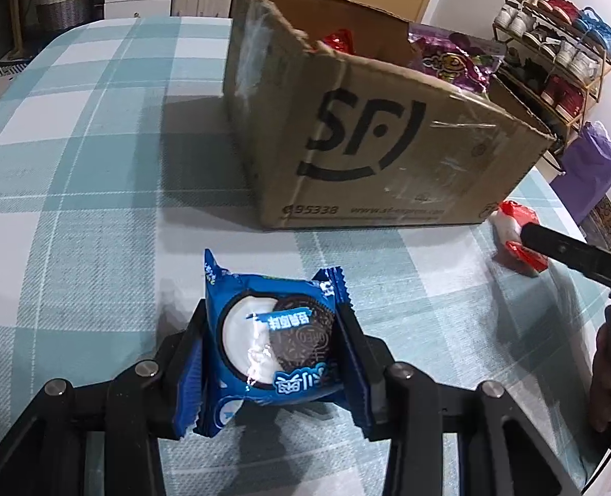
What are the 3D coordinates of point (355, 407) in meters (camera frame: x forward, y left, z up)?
(0.083, -0.015, -0.047)

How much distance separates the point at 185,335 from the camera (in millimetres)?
92

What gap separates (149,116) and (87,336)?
0.175 m

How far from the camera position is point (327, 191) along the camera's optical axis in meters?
0.160

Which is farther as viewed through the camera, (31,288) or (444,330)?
(444,330)

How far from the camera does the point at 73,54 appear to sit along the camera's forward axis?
248 mm

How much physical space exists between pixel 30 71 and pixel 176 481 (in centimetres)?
41.0

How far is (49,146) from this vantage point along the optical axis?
166 mm

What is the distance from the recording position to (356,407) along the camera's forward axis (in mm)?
82

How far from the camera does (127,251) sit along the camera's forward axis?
0.145 meters

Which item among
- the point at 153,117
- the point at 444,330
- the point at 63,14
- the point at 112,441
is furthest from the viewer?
the point at 63,14

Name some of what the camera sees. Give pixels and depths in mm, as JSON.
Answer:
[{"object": "cardboard box", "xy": [365, 152], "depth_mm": 140}, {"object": "checked counter", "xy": [52, 239], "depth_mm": 132}, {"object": "blue cookie packet", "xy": [273, 342], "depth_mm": 95}]

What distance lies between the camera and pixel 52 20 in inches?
33.82

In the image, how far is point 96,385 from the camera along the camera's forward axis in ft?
0.222

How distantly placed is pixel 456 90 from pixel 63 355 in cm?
21.6

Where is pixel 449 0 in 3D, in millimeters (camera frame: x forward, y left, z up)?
(1672, -1173, 1841)

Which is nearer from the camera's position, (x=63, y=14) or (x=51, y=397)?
(x=51, y=397)

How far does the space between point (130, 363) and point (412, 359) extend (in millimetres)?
137
